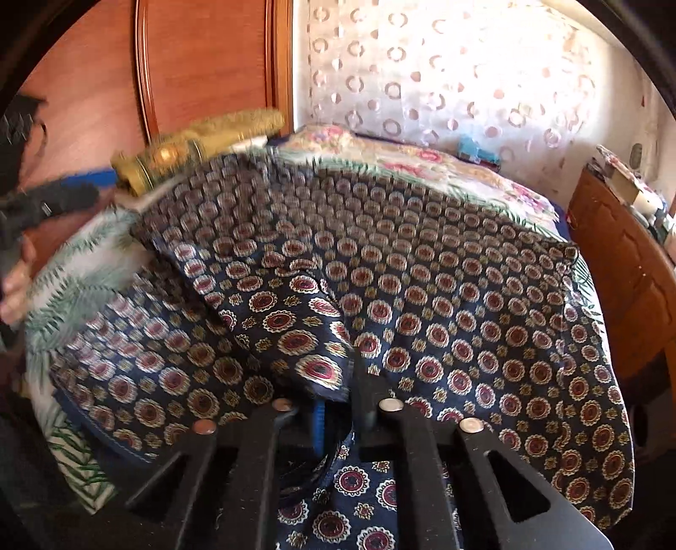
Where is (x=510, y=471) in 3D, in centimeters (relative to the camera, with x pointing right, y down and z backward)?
(4.6, 4.8, -4.4)

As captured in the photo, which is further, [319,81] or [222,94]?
[319,81]

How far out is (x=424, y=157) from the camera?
116.7 centimetres

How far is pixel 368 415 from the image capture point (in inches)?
3.04

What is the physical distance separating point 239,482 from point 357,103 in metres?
2.25

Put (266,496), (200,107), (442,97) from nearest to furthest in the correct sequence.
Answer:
1. (266,496)
2. (200,107)
3. (442,97)

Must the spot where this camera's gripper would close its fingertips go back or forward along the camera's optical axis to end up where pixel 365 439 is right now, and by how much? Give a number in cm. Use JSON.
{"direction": "back", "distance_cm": 6.1}

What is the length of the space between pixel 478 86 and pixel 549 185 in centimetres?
91.0

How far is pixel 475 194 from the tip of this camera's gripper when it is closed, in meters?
1.11

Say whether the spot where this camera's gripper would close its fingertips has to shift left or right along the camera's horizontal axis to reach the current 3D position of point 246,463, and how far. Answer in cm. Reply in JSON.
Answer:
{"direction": "left", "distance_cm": 2.4}

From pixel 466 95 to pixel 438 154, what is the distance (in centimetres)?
75.0

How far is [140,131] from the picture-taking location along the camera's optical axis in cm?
59.8

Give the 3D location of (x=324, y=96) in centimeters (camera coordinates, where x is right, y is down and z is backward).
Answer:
(-10.0, -159.6, -175.6)

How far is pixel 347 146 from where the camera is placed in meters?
1.22

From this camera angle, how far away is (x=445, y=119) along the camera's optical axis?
1514 mm

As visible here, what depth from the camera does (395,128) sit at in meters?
1.73

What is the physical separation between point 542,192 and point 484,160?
1.890 feet

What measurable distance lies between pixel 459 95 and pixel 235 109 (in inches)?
59.43

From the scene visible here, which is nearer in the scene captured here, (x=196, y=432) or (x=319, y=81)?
(x=196, y=432)

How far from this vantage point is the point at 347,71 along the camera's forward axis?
1.53 meters

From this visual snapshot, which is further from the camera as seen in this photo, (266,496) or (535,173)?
(535,173)

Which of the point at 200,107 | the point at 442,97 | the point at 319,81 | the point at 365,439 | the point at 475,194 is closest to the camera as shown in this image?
the point at 365,439

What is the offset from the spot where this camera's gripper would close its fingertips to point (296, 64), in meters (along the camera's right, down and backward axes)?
(-0.340, -1.937, -1.469)

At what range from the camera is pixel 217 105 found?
0.82m

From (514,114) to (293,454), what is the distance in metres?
2.14

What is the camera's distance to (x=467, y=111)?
4.584 feet

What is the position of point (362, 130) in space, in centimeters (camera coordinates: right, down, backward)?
(21.4, -128.8, -185.7)
